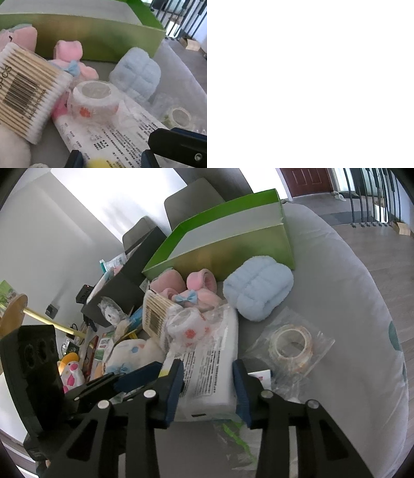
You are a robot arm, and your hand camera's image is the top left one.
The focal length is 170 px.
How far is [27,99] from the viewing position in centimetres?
13.5

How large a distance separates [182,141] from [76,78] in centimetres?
11.5

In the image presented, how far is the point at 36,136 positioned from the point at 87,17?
0.139 meters

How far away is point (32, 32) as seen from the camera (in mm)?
173

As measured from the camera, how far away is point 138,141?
119 millimetres

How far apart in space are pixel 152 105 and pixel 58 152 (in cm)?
11.1

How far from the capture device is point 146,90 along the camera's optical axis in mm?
186

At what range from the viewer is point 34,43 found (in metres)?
0.184

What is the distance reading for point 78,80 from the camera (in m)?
0.171

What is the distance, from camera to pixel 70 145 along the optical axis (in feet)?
0.383

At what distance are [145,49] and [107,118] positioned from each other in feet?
0.474

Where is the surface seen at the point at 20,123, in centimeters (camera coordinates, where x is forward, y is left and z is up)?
(13.2, 7.0, -3.1)

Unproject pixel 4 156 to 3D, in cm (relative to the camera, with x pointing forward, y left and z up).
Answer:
(10.4, 7.3, -4.9)

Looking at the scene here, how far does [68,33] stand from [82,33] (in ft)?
0.057

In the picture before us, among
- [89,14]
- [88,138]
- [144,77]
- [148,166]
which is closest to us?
[148,166]

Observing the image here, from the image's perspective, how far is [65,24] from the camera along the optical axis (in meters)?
0.193

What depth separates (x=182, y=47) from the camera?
208.1 centimetres

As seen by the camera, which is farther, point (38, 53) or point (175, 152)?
point (38, 53)

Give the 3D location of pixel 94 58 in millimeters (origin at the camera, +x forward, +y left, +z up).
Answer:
(237, 12, 35)

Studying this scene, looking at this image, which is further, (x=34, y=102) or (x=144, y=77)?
(x=144, y=77)

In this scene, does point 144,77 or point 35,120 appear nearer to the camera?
point 35,120

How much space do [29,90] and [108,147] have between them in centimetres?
7.8

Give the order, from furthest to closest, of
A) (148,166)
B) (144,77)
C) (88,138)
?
(144,77), (88,138), (148,166)
